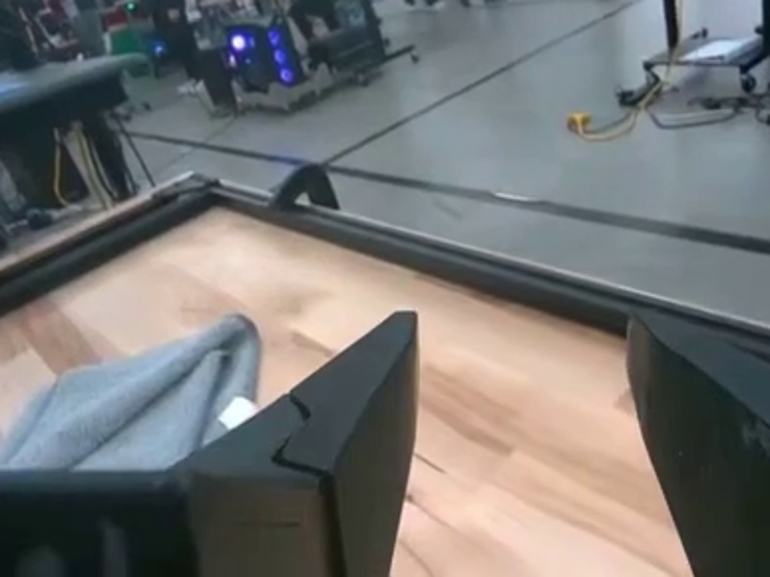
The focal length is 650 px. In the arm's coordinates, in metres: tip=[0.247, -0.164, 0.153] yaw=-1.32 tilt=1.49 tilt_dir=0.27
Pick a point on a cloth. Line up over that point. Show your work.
Cloth: pixel (142, 398)
Going straight down, the gripper lands: below the picture
Offset right in the picture ≈ -0.244 m
Offset up in the picture ≈ 0.218 m
Picture right, in the arm's axes = (cos(yaw), sin(yaw)) = (cos(-1.32), sin(-1.32)) = (0.248, -0.969)
Picture up, in the arm's axes = (-sin(yaw), cos(yaw)) = (0.969, 0.248)
Move = offset right · picture right + offset up · picture up = -0.244 · (0.248, -0.969) + 0.218 · (0.969, 0.248) = (0.151, 0.290) m
Goal = tip + move = (0.247, -0.164) + (0.151, 0.290) = (0.398, 0.126) m
Length of the move = √(0.151² + 0.290²) = 0.327 m
Already lined up (within 0.02 m)? 0.327 ≥ 0.02, so no
